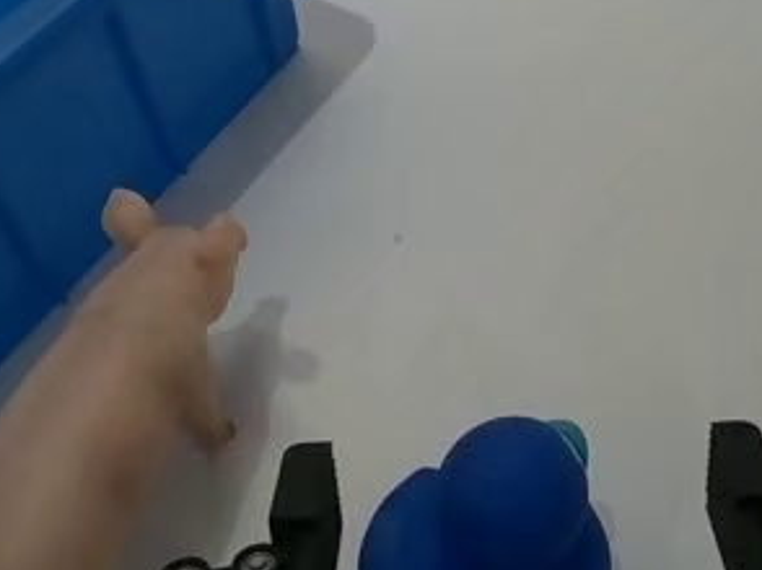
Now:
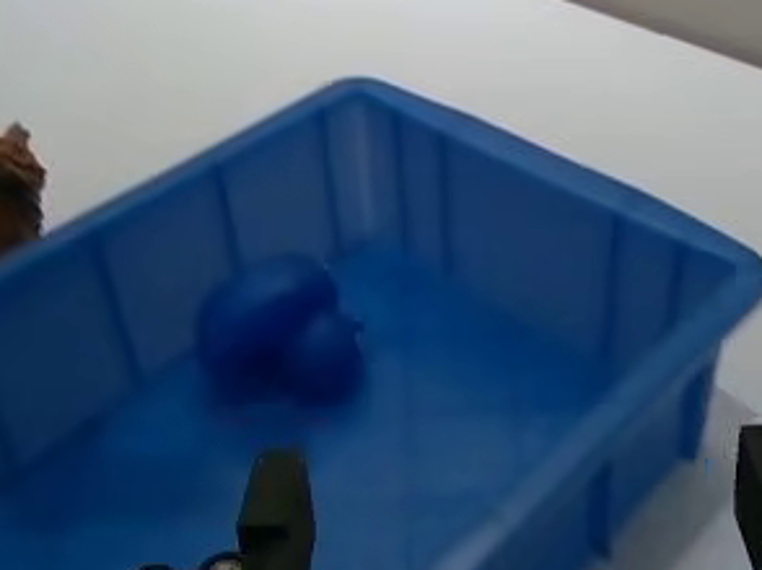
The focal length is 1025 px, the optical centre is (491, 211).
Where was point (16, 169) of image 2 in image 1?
out of view
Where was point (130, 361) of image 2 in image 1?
out of view
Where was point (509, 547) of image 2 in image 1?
out of view
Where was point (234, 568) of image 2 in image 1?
on the gripper
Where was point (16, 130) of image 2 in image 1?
out of view
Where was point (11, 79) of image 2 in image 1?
out of view
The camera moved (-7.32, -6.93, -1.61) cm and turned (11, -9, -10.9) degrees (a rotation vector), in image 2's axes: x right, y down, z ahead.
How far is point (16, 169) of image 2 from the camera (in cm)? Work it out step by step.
Same point in image 1: out of view, so can't triangulate
Estimated depth: about 35.1 cm
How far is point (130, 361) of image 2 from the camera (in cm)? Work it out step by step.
Same point in image 1: out of view, so can't triangulate
Estimated depth: about 34.1 cm
